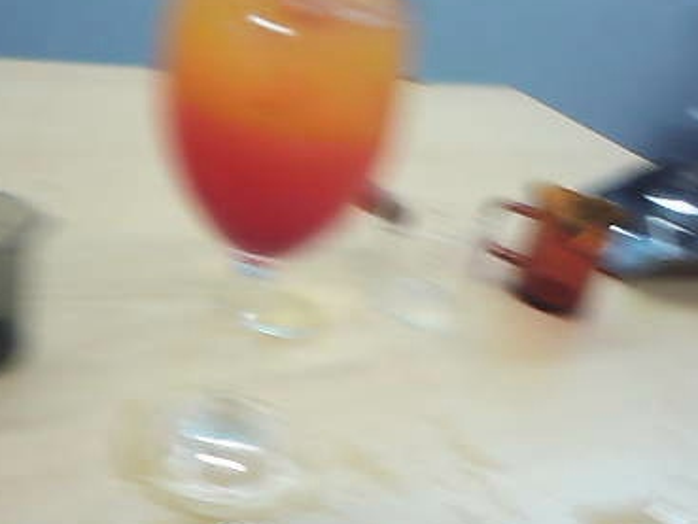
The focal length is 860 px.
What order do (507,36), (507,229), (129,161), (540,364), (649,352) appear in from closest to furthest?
(540,364), (649,352), (129,161), (507,229), (507,36)

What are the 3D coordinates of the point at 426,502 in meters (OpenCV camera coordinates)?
(0.031, 0.097, 0.346)

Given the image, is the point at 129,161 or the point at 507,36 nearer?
the point at 129,161

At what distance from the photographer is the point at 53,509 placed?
0.294 meters

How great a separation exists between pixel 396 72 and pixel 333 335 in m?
0.206

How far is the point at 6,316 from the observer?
34.4cm

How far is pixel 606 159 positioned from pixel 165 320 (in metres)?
0.548

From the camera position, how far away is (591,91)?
2.803 metres

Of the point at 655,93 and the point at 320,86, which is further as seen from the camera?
the point at 655,93

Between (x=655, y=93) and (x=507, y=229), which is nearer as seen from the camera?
(x=507, y=229)

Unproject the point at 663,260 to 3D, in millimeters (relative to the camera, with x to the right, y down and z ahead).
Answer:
(213, -1, 597)

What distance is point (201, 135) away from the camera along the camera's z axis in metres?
0.247

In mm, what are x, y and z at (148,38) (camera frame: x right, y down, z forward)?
(-430, -479, 1834)

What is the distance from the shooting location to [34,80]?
0.658 meters

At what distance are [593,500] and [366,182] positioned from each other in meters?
0.194

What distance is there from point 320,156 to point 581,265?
0.982 ft

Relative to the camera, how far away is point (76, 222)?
1.569 ft

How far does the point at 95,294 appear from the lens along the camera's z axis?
0.418 m

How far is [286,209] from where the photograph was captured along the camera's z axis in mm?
256

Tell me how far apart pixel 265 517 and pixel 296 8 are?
0.184 m

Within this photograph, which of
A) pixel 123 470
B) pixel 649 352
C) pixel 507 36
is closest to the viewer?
pixel 123 470

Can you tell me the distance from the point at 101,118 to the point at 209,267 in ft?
0.707

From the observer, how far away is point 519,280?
0.532 m
